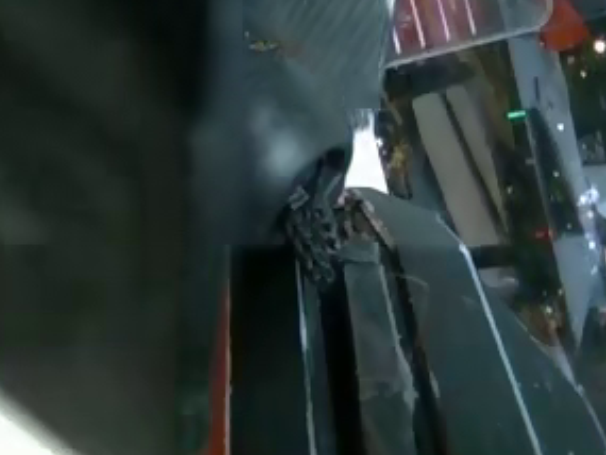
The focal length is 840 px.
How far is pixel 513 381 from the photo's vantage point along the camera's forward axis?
0.066 metres

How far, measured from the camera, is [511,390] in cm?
6.6

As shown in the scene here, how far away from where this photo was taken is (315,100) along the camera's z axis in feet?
0.254

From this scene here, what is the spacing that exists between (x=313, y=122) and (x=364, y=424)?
2.7 cm

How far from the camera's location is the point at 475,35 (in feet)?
1.604

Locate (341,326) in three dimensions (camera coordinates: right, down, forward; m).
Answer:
(0.003, 0.008, 0.069)

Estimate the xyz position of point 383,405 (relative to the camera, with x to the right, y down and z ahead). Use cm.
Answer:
(0.6, 1.3, 6.5)

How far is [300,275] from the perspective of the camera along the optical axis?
7.1 cm

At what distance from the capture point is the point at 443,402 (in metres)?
0.064

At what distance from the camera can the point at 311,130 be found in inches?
3.00

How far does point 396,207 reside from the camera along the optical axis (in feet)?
0.256

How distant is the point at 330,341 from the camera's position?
0.068 m

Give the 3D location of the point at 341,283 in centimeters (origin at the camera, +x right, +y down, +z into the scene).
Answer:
(0.3, 0.5, 7.1)
